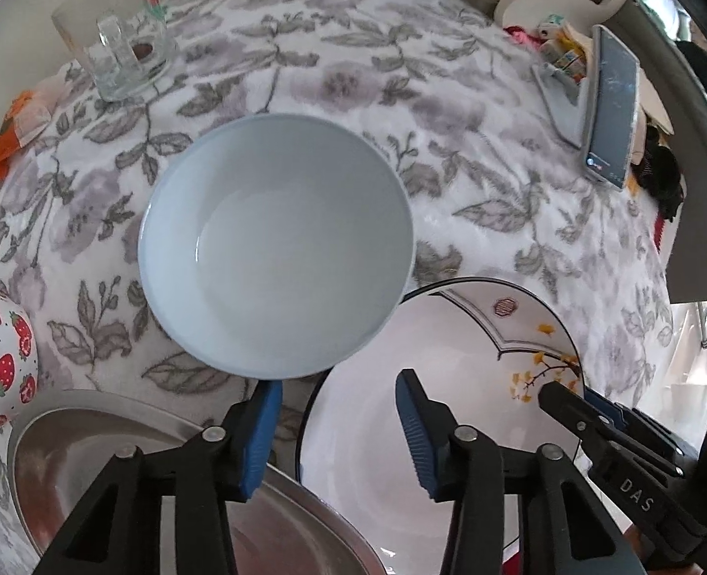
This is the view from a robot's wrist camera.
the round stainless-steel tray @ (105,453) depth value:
10.1 centimeters.
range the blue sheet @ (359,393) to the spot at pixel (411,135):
Not found.
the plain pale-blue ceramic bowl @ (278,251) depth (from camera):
14.0 centimeters.
